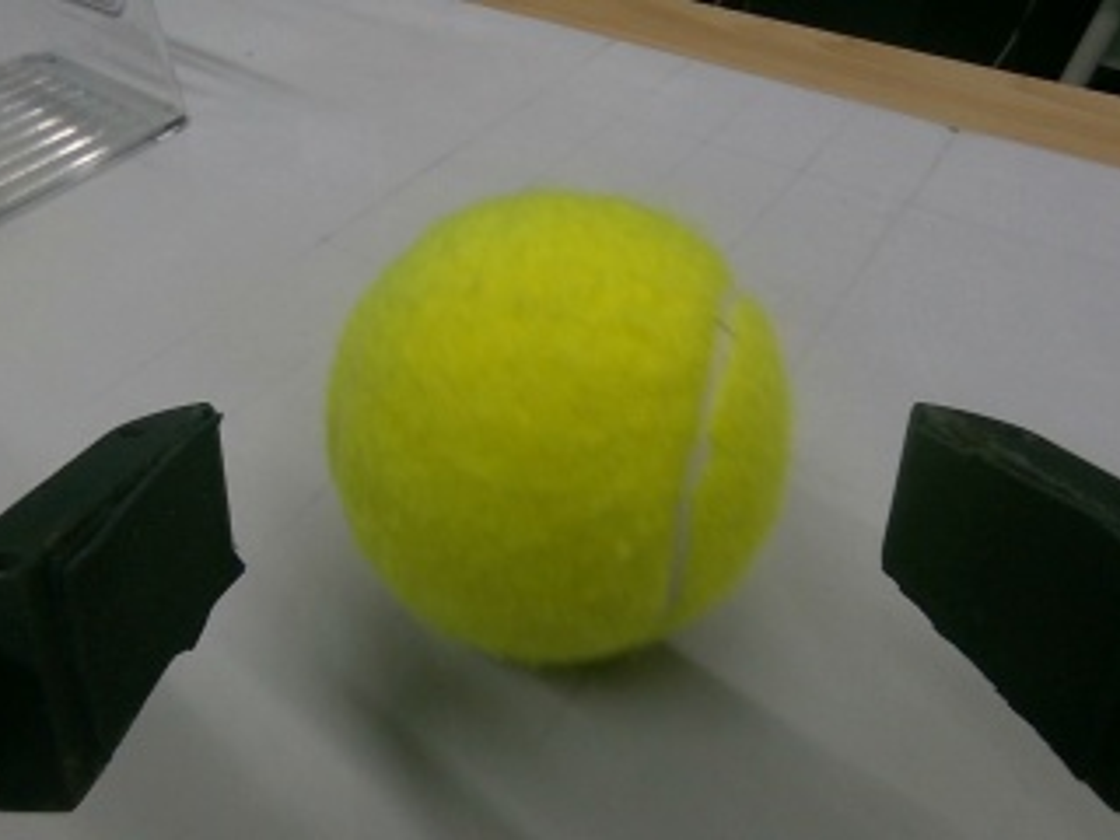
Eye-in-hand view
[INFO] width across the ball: 6.0 centimeters
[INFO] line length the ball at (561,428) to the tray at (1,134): 24.8 centimeters
